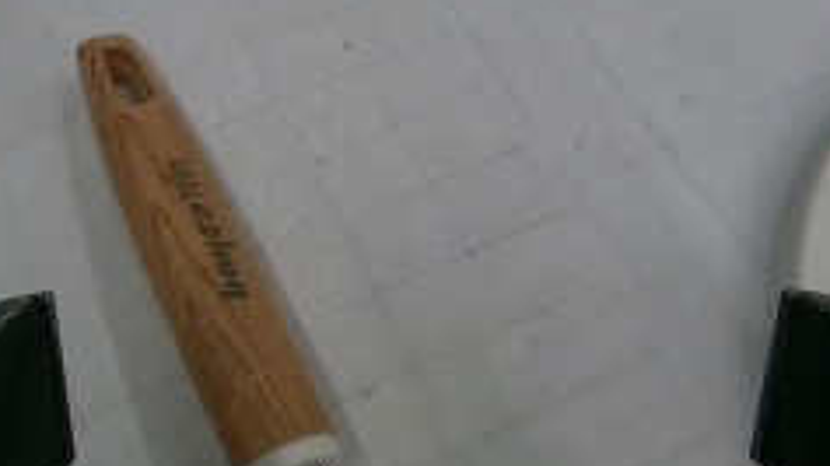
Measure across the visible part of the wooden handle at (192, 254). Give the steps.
Real size ≈ 2.1 cm
Endpoints: (149, 274), (242, 233)
Size in the image = √((242 - 149)² + (274 - 233)²) = 102 px
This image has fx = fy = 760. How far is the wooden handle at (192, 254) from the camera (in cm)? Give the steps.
Depth = focal length × real size / size in the image = 760 × 2.1 / 102 = 15.6 cm
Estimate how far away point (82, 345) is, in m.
0.174
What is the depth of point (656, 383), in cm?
16.2
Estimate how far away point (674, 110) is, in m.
0.188
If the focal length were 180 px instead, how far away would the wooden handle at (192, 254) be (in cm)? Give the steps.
Depth = focal length × real size / size in the image = 180 × 2.1 / 102 = 3.7 cm
